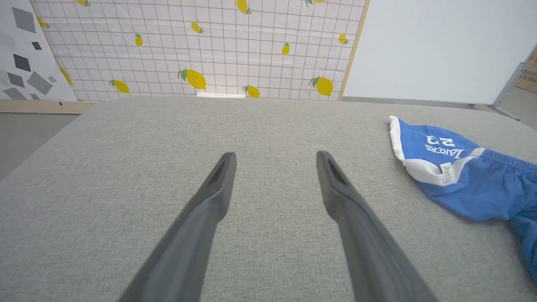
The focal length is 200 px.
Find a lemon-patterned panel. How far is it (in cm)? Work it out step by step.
Position in the image: (188, 46)
Endpoints: (51, 50), (352, 50)
Size in the image = 352 − 51 = 301 px
Actual size ≈ 124.8 cm
Distance = focal length × actual size ÷ size in the image = 200 × 124.8 ÷ 301 = 82.9 cm
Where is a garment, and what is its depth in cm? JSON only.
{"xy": [474, 184], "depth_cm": 24.3}
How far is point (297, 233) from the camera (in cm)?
20.7
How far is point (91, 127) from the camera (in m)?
0.338
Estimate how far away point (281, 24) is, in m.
0.795
